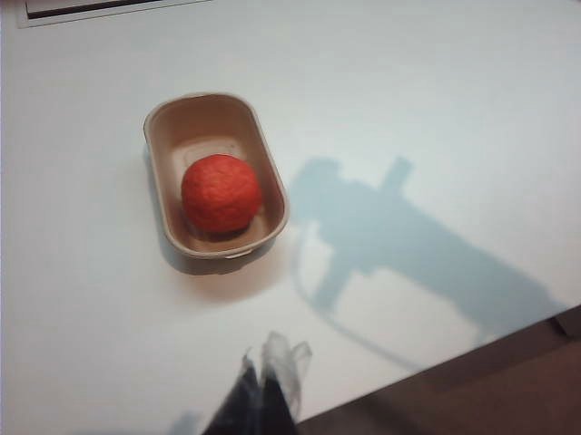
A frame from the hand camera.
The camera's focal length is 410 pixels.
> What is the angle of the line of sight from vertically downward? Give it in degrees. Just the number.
29
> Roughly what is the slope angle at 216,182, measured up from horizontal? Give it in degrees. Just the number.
17
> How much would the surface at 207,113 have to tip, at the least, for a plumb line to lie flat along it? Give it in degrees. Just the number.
20
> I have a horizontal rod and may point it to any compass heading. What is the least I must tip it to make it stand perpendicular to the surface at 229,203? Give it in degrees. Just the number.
32
